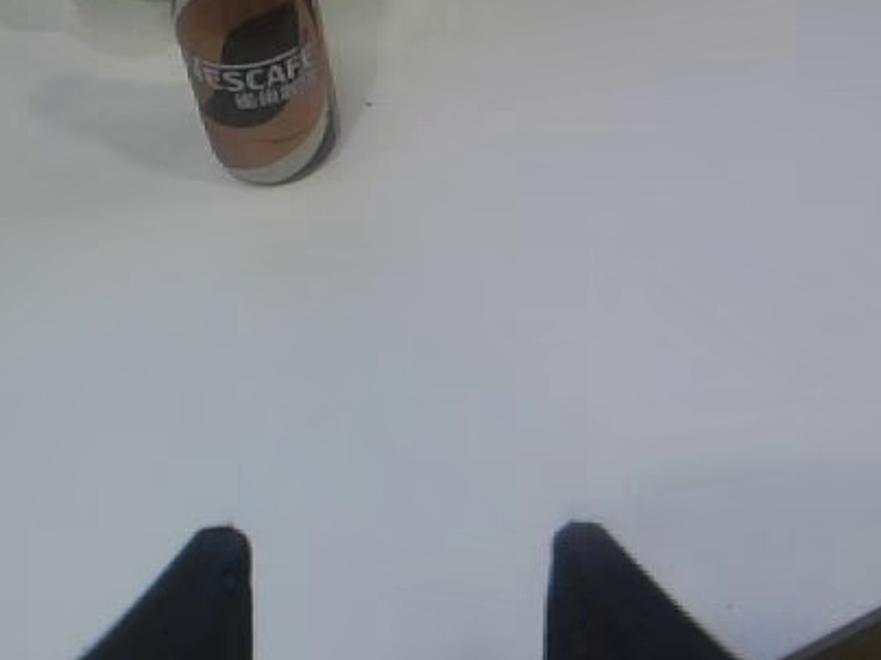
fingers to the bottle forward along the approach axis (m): 0.307
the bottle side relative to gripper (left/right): left
